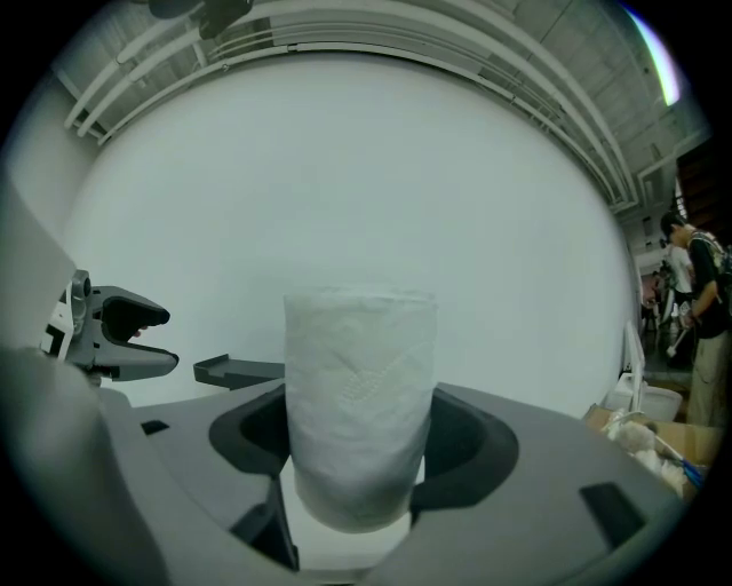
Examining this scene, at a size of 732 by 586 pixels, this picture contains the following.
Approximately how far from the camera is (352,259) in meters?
0.31

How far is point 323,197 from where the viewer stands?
323mm

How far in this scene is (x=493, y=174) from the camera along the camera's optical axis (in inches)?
16.10

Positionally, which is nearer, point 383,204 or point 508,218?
point 383,204

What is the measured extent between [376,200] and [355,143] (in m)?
0.19

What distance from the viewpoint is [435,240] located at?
0.34 m

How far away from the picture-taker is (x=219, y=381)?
6.42 inches

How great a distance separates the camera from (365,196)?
1.098ft

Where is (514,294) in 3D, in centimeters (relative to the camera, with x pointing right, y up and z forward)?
(36.9, -0.4, 35.2)

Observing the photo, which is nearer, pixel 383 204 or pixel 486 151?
pixel 383 204

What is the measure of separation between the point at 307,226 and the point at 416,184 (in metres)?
0.27

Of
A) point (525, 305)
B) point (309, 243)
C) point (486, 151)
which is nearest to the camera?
point (309, 243)

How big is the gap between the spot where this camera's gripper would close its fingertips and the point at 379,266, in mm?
236

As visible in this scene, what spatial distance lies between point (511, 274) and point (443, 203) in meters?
0.25

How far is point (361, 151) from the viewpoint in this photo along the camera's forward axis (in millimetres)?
354

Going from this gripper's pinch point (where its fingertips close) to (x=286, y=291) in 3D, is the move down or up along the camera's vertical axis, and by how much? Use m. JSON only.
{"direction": "up", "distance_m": 0.056}

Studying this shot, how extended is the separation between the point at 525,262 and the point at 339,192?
1.690 feet

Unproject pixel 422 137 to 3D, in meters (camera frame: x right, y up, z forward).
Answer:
(0.166, 0.454, 0.390)

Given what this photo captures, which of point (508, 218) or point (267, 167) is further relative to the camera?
point (508, 218)

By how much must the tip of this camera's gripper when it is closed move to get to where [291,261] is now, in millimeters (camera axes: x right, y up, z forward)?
(-129, 111, 191)

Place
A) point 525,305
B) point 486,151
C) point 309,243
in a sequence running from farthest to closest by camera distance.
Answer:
1. point 486,151
2. point 525,305
3. point 309,243

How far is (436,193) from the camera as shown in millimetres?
360

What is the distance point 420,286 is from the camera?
0.32 metres

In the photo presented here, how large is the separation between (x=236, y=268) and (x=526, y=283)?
68.5 centimetres

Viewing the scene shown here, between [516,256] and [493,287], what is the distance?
0.14 metres

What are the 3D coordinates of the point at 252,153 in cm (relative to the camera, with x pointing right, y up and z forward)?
(-29.0, 35.6, 32.2)

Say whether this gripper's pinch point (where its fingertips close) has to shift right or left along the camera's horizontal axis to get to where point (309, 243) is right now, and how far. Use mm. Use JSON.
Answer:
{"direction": "left", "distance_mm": 98}
